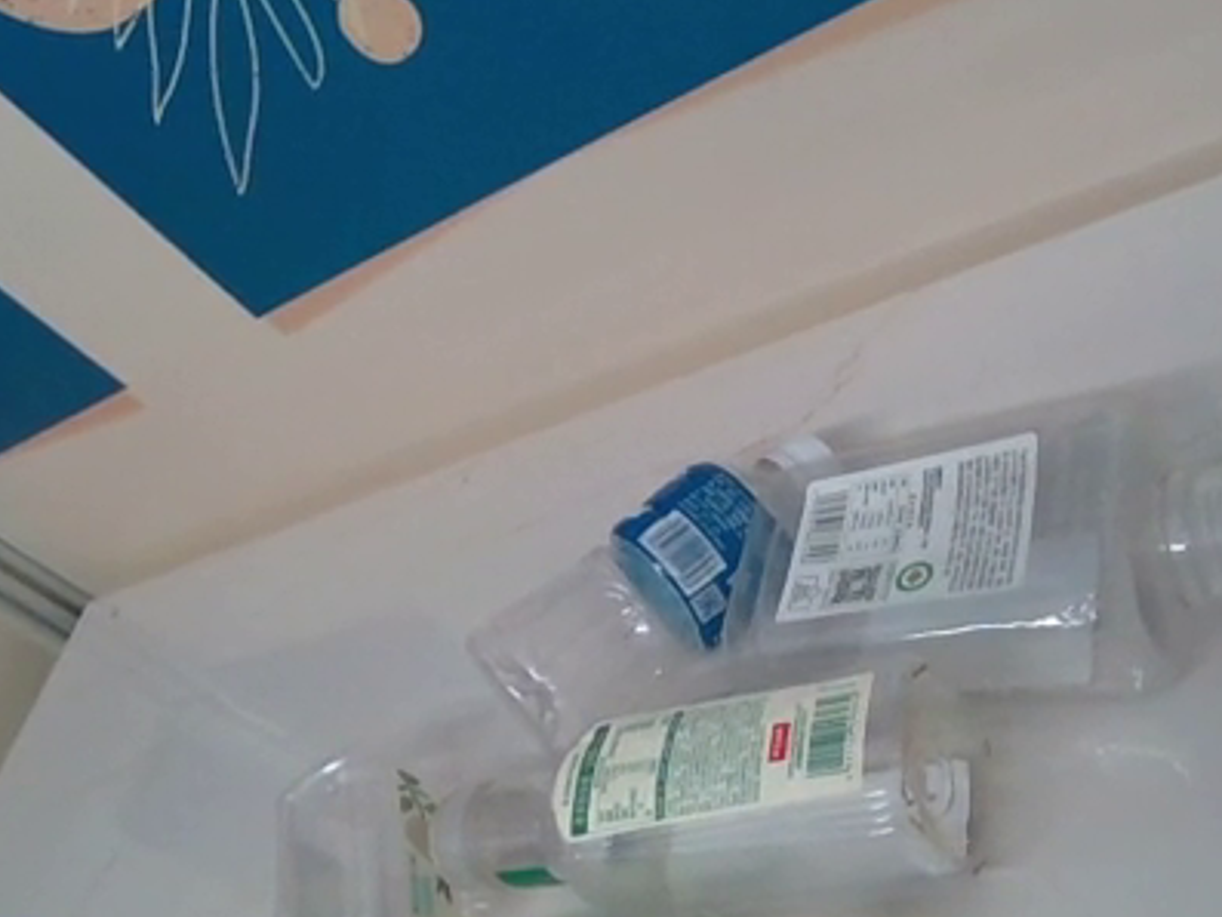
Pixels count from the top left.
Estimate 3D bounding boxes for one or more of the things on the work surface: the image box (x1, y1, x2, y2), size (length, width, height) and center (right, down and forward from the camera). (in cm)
- clear plastic bottle: [431, 668, 970, 914], [19.8, 5.1, 6.6], [2.2, 12.3, 38.2] cm

